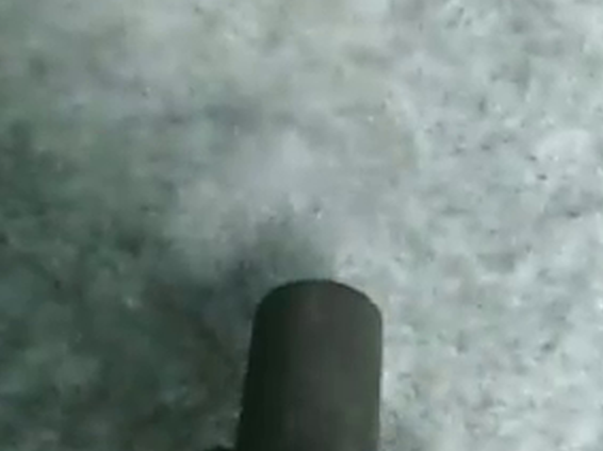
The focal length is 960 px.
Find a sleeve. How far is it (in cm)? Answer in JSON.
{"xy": [312, 388], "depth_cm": 11.9}
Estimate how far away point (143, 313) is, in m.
0.134
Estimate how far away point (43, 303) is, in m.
0.129
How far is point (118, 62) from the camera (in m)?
0.135
